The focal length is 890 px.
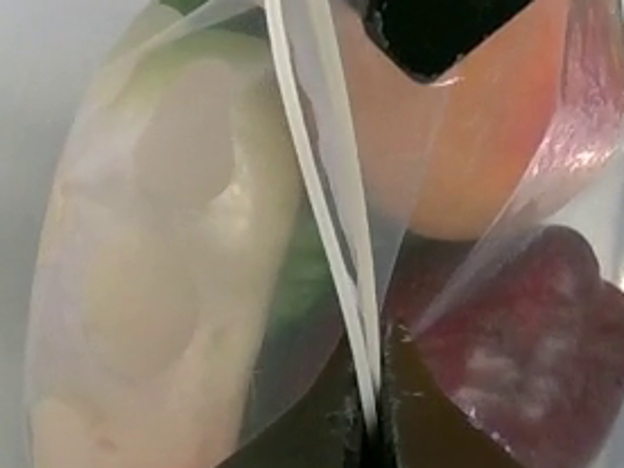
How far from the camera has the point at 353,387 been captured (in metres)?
0.11

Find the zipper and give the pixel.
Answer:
[319, 141]

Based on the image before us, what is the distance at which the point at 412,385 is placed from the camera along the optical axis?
114mm

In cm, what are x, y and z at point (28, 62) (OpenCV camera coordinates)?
(-10.8, -6.6, 34.6)

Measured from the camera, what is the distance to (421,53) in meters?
0.12

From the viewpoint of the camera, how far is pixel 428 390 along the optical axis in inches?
4.40

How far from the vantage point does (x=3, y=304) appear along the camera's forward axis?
326 mm

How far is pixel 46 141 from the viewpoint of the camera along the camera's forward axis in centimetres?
34.0

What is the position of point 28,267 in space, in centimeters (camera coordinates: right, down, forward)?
(-10.2, 1.2, 32.9)

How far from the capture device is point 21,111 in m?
0.34

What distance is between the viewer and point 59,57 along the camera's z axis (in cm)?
34.7

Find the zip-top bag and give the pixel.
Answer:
(591, 163)

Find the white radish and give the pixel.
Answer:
[159, 276]
